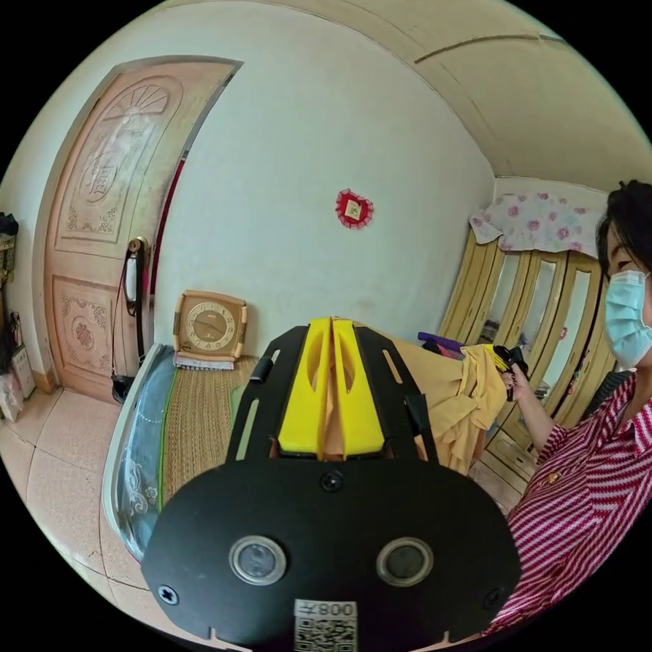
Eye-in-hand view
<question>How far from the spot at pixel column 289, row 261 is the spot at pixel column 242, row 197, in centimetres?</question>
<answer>Around 46 cm.</answer>
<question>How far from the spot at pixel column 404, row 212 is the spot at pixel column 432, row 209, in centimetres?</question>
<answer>Around 42 cm.</answer>
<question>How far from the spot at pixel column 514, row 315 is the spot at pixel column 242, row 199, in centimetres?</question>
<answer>Around 245 cm.</answer>
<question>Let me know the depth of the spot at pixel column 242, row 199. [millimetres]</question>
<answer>Roughly 944 mm from the viewpoint.</answer>
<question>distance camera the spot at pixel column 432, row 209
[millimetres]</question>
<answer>1583 mm.</answer>
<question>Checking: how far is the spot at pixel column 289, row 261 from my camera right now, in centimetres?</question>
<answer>It's roughly 120 cm from the lens.</answer>
